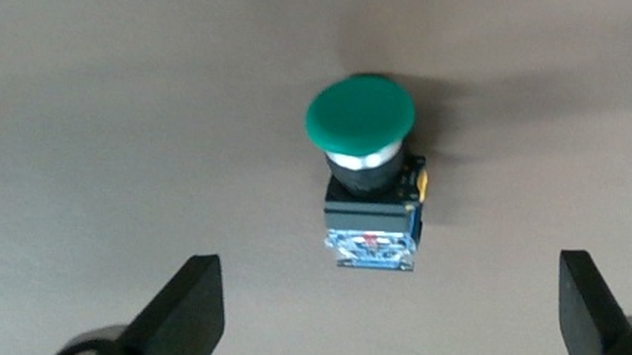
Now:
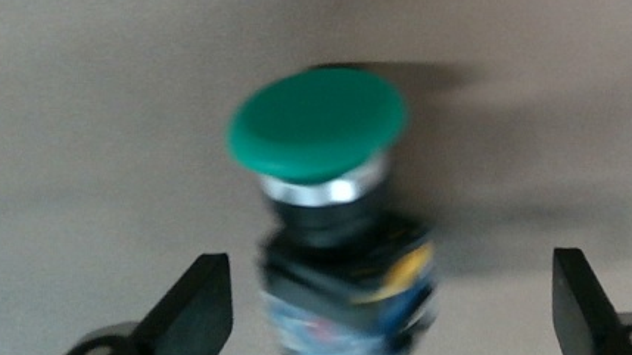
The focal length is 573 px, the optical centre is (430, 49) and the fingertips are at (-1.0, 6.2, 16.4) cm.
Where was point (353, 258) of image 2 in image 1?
[383, 194]
